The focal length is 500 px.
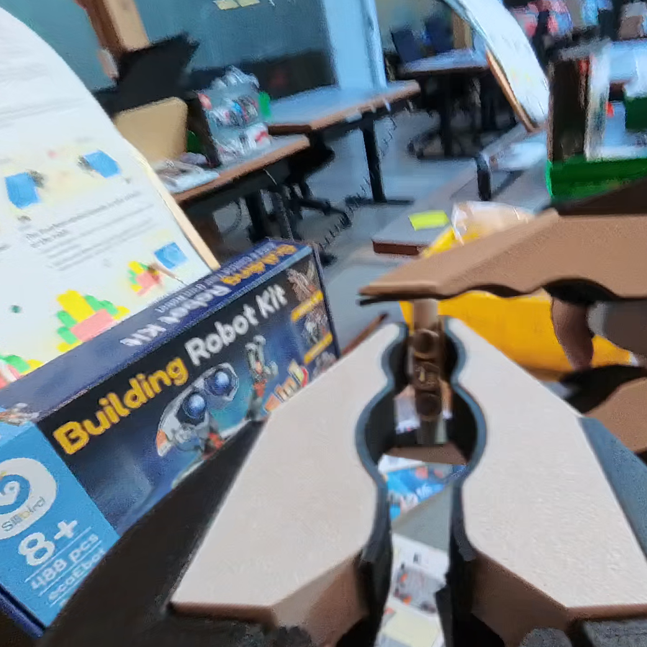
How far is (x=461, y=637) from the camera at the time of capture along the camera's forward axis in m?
0.337

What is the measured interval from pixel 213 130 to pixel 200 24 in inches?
138.25

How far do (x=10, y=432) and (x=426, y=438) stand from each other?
26.3 cm

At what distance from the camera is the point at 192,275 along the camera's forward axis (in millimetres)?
568

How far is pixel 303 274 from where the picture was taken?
46.6 cm

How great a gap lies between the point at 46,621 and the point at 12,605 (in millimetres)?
27

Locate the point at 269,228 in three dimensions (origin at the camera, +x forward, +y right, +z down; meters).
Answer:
(2.811, -0.245, -0.478)

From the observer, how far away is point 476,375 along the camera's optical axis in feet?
0.335

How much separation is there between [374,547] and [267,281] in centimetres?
37.4

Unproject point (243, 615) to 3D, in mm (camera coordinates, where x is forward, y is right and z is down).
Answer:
(64, -10, 37)

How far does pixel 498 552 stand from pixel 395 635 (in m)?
0.356

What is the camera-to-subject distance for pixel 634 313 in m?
0.172

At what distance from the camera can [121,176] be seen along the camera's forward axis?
1.753 feet

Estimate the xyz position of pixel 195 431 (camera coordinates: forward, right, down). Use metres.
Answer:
(0.399, -0.091, 0.084)

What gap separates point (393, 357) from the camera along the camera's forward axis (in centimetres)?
11.6

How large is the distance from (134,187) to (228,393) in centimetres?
24.2

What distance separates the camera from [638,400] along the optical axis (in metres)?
0.144

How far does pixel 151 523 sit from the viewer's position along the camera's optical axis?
8.0 cm
